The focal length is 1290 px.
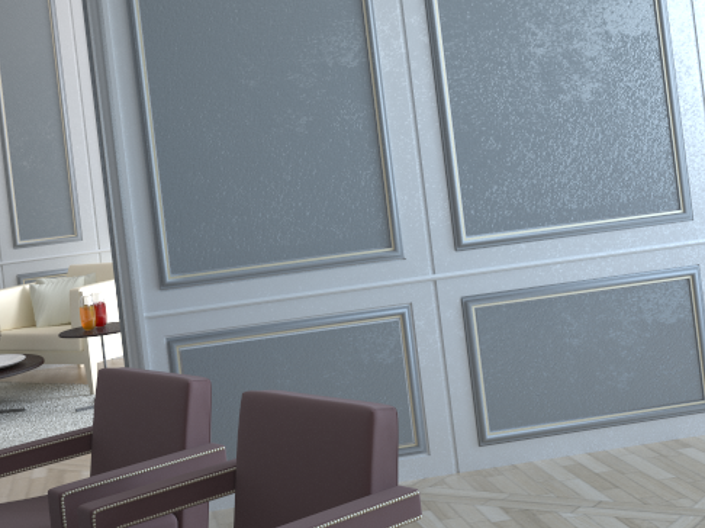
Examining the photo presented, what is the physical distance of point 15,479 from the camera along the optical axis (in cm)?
503

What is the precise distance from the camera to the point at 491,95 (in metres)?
4.38

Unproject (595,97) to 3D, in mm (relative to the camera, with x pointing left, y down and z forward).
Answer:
(-834, -573, 4453)

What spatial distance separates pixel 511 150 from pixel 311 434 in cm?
196

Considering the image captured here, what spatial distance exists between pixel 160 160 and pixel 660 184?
173cm

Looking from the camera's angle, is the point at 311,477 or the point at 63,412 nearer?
the point at 311,477

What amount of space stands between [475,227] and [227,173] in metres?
0.86

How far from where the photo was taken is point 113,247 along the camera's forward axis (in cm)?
426

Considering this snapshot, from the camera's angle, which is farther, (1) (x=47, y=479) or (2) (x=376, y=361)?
(1) (x=47, y=479)

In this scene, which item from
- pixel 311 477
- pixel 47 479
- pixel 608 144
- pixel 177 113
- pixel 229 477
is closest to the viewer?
pixel 311 477

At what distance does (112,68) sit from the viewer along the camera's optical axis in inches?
162

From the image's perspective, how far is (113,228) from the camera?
13.8 ft

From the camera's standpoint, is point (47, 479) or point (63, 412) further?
point (63, 412)

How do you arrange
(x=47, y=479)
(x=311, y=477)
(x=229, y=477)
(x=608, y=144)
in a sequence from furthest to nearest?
(x=47, y=479) > (x=608, y=144) > (x=229, y=477) > (x=311, y=477)

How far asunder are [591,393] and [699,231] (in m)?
0.68

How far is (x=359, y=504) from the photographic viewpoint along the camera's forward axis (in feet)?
8.26

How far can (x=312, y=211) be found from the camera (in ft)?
14.1

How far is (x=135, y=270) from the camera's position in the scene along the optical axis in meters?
4.19

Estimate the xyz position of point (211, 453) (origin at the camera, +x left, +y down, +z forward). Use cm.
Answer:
(34, 45, 310)

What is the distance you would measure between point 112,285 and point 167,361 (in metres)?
2.64

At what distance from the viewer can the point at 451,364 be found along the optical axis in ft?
14.5

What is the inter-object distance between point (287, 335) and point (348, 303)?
0.75 feet

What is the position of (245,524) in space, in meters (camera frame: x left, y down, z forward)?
(0.23, 0.56, 2.86)
